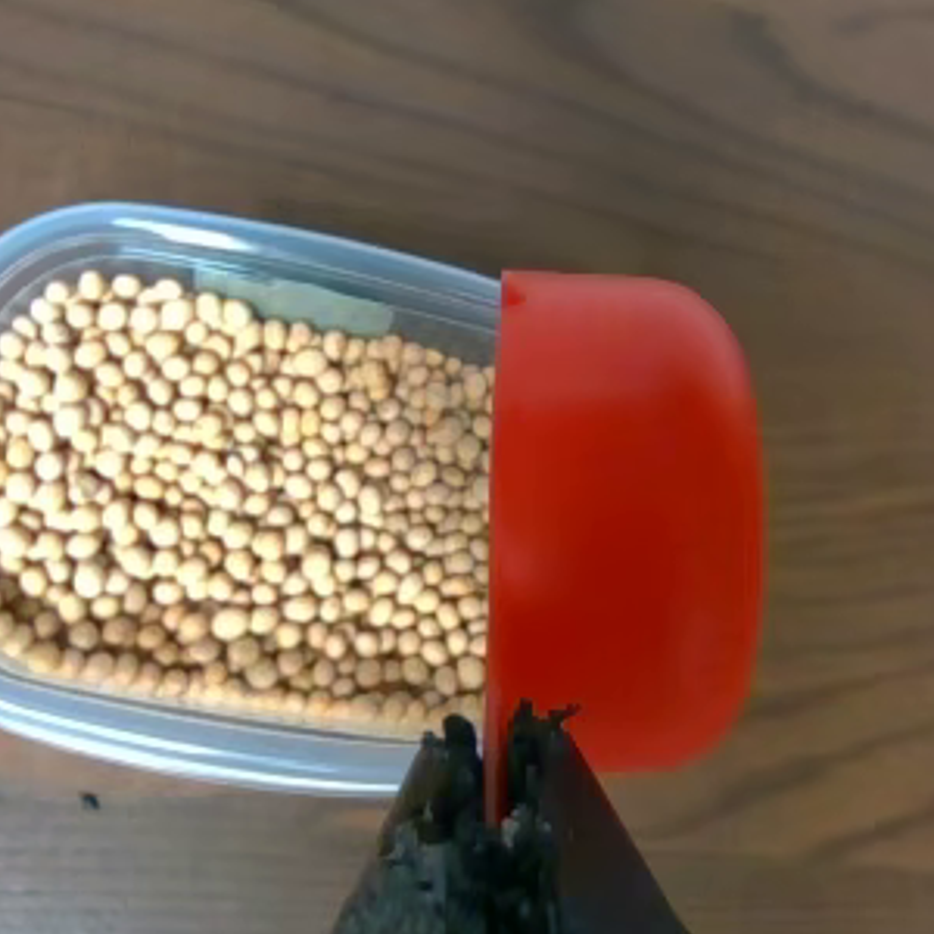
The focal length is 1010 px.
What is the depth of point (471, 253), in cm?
32.2
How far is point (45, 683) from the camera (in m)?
0.21
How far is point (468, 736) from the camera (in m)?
0.09
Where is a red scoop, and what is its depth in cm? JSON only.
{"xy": [624, 552], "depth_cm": 10.2}
